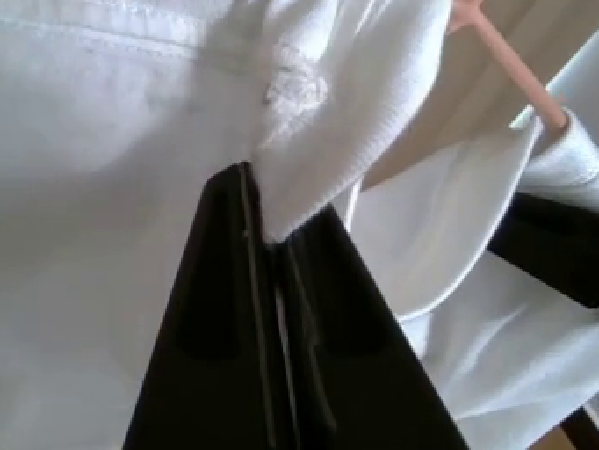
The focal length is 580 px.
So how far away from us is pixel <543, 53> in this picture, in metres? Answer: 1.195 m
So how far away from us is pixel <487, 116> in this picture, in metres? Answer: 1.327 m
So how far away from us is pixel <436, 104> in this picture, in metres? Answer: 1.199 m
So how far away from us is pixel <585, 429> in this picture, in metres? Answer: 1.406 m
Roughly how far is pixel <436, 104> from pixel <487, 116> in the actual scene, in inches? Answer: 7.4 in
